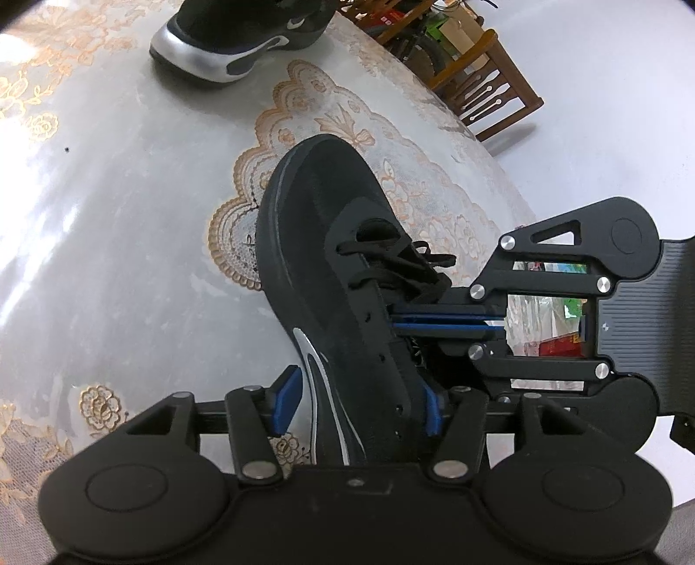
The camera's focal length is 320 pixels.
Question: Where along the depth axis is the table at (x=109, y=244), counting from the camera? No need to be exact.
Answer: 146 mm

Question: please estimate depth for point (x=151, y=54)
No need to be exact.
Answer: 160 mm

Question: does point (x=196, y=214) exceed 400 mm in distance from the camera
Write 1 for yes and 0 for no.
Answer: 0

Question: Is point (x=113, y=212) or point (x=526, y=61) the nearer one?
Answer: point (x=113, y=212)

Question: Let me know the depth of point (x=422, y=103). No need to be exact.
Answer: 494 mm

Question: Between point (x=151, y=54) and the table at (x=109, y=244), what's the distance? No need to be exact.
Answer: 160 mm

